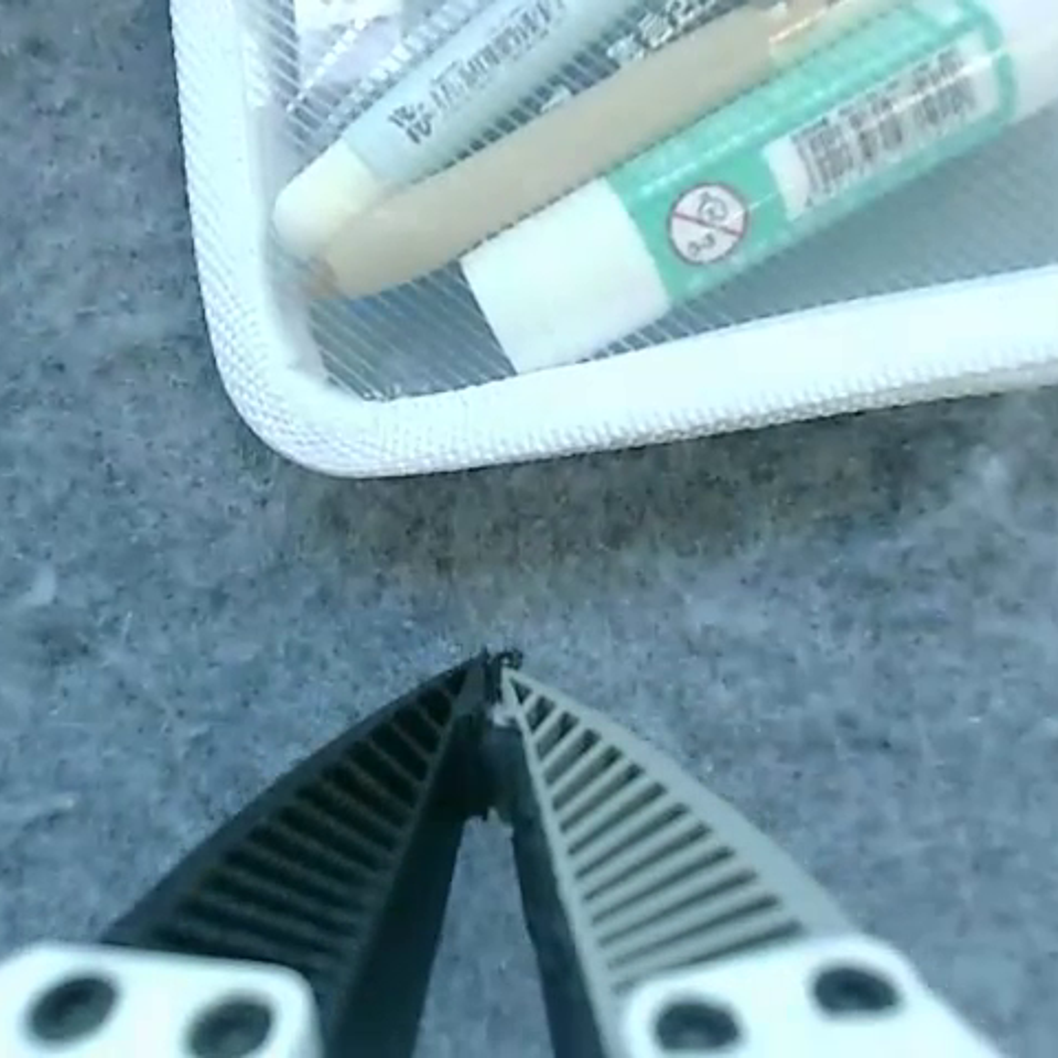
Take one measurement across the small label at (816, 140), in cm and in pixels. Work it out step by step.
True size ~ 4.7 cm
Edges: (642, 234), (1001, 41)
Size in pixels = sqrt((1001 - 642)**2 + (234 - 41)**2) = 408 px
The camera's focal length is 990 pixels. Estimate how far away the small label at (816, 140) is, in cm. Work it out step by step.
Depth = focal length * true size / size in pixels = 990 * 4.7 / 408 = 11.4 cm
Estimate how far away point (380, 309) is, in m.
0.150
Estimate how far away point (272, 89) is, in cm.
13.7
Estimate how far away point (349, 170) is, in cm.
13.0
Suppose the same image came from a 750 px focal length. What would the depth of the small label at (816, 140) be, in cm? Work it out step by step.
Depth = focal length * true size / size in pixels = 750 * 4.7 / 408 = 8.6 cm
